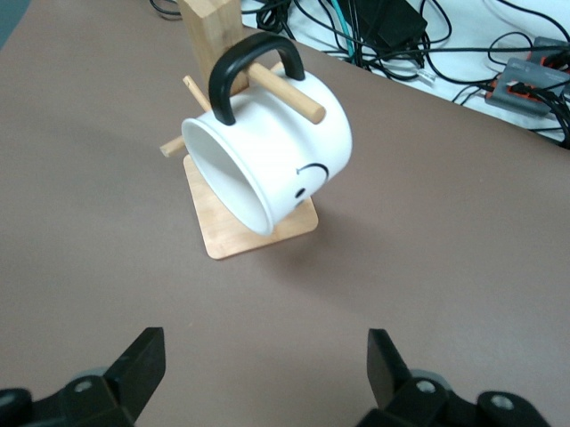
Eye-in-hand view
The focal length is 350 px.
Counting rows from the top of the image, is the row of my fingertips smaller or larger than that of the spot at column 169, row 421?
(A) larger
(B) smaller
B
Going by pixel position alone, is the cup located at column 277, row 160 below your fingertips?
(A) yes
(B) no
B
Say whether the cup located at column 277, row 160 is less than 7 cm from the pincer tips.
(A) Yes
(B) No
B
